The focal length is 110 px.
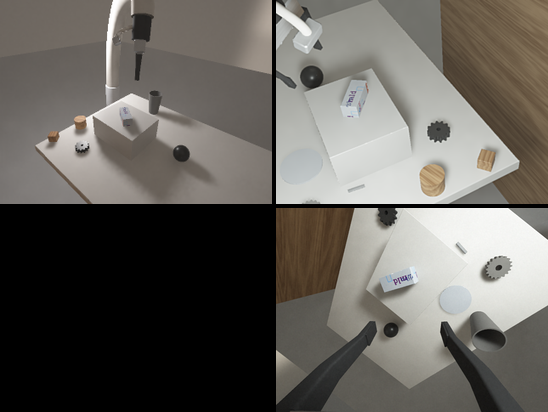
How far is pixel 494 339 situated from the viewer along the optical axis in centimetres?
27.6

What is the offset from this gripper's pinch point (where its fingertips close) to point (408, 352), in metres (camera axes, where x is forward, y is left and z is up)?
(0.369, 0.012, -0.178)

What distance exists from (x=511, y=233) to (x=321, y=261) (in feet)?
2.720

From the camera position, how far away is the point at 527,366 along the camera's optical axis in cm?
114.2

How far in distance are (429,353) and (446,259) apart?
0.381 metres

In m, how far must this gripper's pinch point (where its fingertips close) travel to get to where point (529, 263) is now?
0.334

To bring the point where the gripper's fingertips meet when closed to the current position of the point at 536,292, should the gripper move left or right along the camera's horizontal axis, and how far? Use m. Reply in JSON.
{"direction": "right", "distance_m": 0.319}

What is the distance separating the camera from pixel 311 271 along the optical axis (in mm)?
605

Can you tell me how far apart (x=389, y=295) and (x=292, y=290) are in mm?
648

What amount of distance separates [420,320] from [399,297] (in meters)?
0.158

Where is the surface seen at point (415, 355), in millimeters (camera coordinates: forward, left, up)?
(498, -18, -207)

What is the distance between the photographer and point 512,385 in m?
1.286

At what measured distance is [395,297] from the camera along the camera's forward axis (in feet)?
0.966

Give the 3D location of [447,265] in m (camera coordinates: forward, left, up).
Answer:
(0.226, -0.073, 0.092)

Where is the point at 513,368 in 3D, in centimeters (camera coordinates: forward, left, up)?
(119.7, -110.8, -63.6)

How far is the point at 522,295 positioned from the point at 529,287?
0.023 metres

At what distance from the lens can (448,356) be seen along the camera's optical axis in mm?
443

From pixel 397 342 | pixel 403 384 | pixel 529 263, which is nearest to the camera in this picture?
pixel 529 263

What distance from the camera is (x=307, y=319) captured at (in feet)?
6.785

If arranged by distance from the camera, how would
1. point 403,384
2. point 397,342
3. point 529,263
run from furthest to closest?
point 403,384 > point 397,342 > point 529,263

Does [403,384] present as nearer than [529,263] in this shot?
No

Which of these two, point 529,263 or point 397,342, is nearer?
point 529,263

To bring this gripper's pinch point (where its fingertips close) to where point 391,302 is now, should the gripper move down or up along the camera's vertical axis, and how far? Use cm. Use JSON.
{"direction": "up", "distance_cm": 4.2}

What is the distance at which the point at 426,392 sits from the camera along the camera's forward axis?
184.6 cm

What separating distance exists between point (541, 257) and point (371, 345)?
663mm

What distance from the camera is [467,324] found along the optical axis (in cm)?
36.5

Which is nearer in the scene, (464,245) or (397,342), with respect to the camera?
(464,245)
